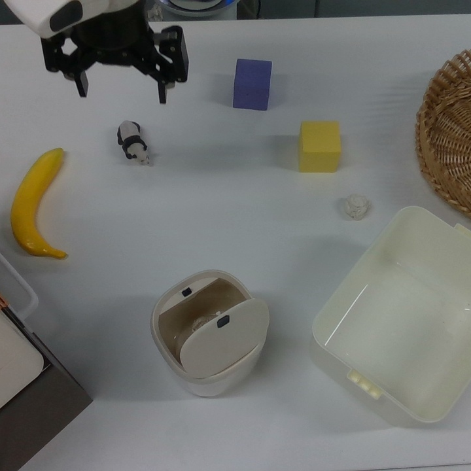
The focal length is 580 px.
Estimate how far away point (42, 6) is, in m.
0.477
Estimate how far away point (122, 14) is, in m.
0.530
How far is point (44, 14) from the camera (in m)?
0.476
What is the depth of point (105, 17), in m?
0.527
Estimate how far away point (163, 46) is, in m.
0.604
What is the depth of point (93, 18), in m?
0.529
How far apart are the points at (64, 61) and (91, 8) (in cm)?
15.1
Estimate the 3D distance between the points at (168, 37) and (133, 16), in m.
0.057
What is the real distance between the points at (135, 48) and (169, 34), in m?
0.037
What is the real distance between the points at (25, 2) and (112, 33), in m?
0.087
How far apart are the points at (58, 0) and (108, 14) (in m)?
0.059
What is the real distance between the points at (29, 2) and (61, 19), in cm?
2.8
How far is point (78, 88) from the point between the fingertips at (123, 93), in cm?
5.2
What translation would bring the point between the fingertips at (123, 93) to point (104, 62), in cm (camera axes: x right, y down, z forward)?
-0.6, -1.7, -6.6
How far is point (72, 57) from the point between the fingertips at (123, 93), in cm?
7.0
